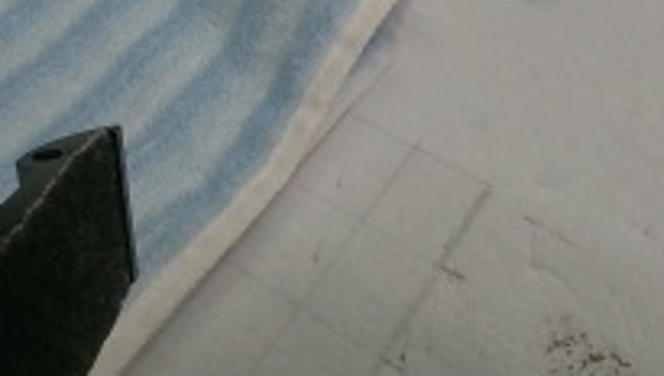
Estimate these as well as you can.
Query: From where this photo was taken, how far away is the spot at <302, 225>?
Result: 15.7 centimetres
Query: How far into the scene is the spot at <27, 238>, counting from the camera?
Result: 7.7 centimetres
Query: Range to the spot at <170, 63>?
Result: 18.1 centimetres
